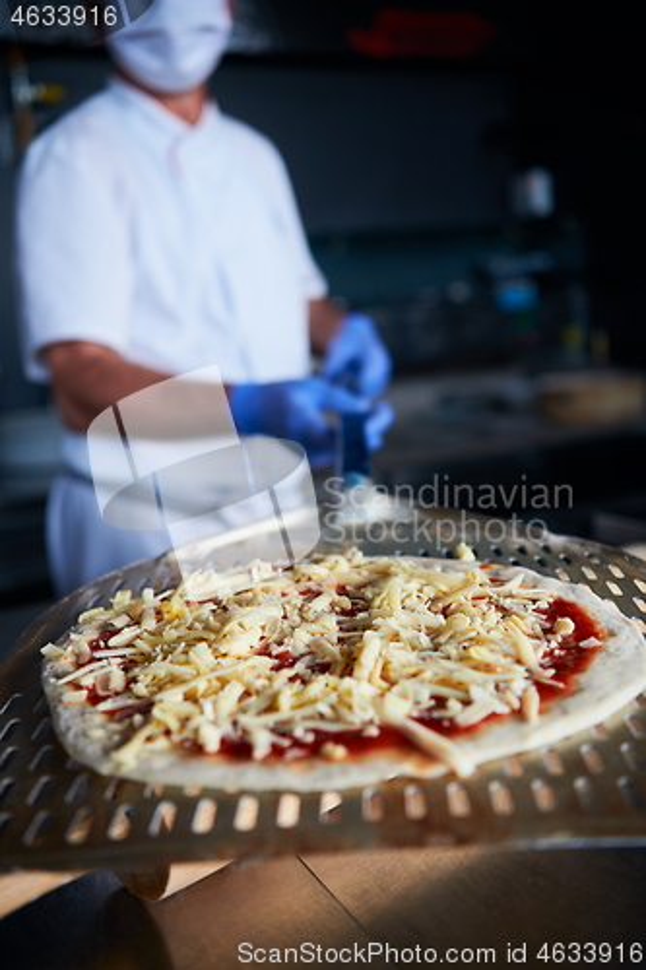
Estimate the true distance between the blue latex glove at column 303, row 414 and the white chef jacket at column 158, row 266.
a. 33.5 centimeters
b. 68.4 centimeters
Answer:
a
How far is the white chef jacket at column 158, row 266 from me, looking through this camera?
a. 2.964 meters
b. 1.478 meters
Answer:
b
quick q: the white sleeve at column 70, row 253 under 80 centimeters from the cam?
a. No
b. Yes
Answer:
a
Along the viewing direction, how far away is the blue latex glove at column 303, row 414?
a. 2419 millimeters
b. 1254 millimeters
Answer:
b
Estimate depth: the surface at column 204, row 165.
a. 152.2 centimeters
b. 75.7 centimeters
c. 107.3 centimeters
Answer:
a
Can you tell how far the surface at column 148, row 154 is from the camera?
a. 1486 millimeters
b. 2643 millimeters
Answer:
a
